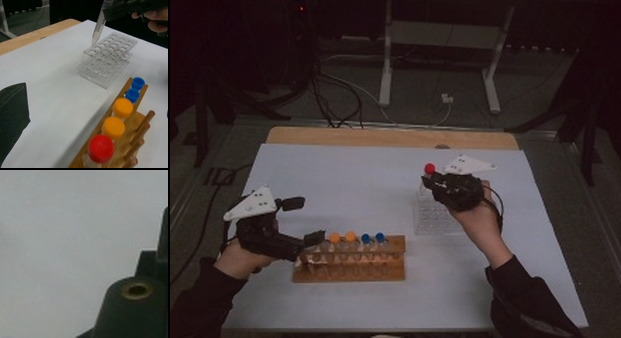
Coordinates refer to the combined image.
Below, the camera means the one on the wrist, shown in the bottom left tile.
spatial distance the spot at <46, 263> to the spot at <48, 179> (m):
0.09
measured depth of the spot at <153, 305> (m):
0.07
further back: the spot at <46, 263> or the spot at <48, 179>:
spot at <48, 179>
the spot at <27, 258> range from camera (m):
0.31
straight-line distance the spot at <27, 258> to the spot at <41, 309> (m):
0.05
